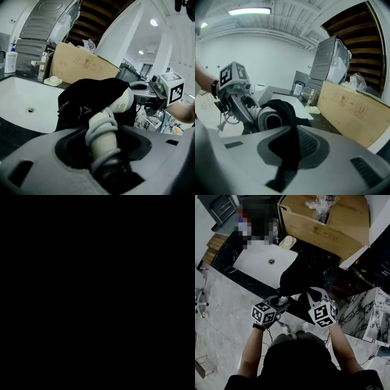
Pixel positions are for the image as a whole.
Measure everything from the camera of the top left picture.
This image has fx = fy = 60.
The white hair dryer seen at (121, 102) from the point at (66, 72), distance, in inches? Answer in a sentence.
The distance separating the white hair dryer seen at (121, 102) and the point at (66, 72) is roughly 17.4 inches.
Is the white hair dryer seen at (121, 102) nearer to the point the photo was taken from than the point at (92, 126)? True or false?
false
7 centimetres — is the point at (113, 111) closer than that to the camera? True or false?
false
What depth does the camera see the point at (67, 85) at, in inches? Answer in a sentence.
From the lens, the point at (67, 85) is about 15.9 inches away.
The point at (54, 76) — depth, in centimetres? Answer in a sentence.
In this image, the depth of the point at (54, 76) is roughly 36.8 centimetres.
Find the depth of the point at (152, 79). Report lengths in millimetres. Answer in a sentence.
The camera sees the point at (152, 79) at a depth of 148 millimetres.
